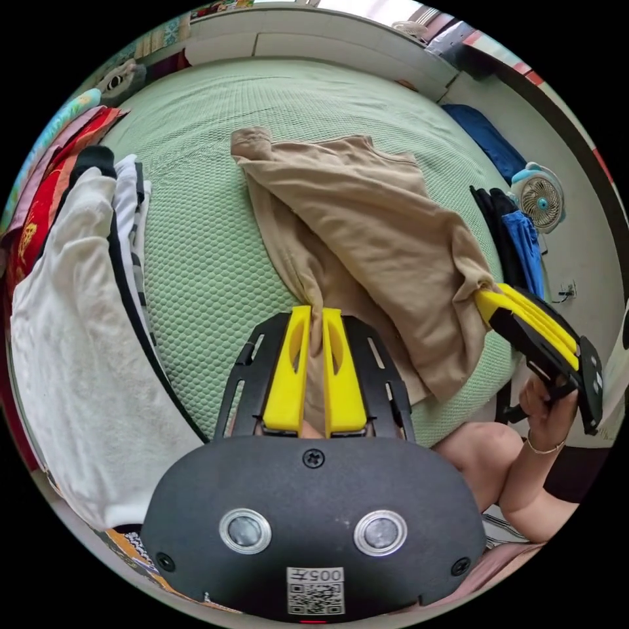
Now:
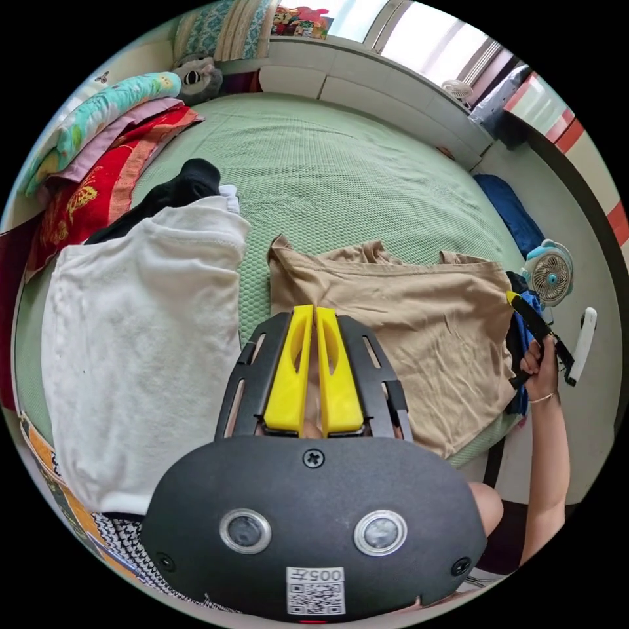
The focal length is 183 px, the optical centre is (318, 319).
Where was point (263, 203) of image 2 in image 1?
[177, 160]
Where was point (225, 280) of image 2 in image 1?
[88, 251]
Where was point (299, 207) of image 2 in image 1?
[217, 150]
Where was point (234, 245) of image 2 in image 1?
[91, 209]
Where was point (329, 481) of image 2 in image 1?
on the gripper
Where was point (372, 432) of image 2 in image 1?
on the gripper
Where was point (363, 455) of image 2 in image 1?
on the gripper
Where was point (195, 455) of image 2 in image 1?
on the gripper
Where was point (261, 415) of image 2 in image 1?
on the gripper
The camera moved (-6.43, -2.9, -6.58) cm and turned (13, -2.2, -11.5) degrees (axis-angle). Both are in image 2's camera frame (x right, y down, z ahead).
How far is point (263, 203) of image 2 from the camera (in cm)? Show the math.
Same point in image 1: (177, 160)
Lens distortion: too large to triangulate
Depth by eye ≈ 30.5 cm
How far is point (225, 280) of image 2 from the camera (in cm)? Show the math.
Same point in image 1: (88, 251)
Lens distortion: too large to triangulate
Depth by eye ≈ 13.6 cm
